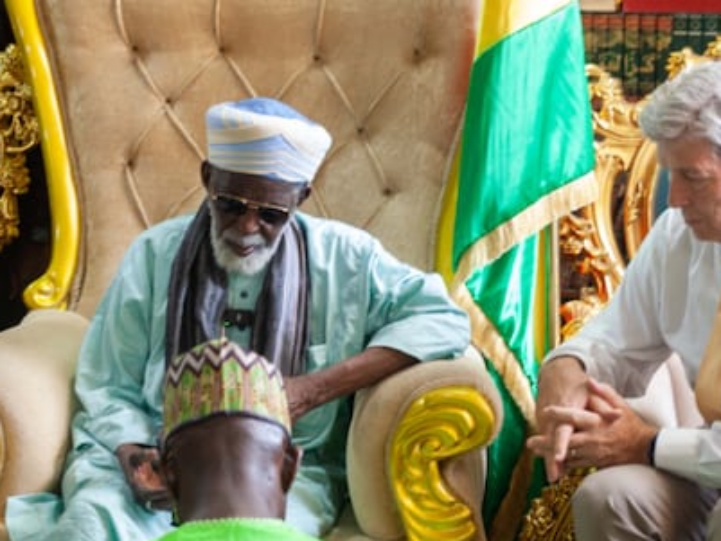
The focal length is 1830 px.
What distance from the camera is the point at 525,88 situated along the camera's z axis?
3418mm

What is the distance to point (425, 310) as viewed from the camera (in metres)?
3.09

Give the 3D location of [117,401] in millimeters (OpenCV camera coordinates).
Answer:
(-409, 222, 3073)

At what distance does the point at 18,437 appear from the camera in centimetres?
296

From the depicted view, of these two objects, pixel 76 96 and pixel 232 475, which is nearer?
pixel 232 475

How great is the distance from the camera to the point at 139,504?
9.35ft

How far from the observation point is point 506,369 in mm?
3389

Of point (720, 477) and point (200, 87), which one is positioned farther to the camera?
point (200, 87)

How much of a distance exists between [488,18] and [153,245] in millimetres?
787

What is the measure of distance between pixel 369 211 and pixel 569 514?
80 centimetres

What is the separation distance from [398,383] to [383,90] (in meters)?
0.86

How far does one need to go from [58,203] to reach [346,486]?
3.24 ft

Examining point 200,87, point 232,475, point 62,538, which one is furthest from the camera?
point 200,87

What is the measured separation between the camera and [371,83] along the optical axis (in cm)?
362

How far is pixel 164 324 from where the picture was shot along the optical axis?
10.2ft

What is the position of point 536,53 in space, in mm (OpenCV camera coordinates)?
(328, -406, 3436)

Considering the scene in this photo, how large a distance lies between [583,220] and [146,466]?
1.15 m

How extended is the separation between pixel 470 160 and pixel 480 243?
0.16 m

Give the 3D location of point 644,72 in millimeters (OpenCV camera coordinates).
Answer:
(833, -582, 5435)

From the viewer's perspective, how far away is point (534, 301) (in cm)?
350

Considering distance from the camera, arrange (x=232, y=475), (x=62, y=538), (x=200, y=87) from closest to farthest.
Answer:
(x=232, y=475) < (x=62, y=538) < (x=200, y=87)

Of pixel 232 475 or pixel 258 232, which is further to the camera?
pixel 258 232

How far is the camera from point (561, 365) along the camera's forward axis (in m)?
3.09
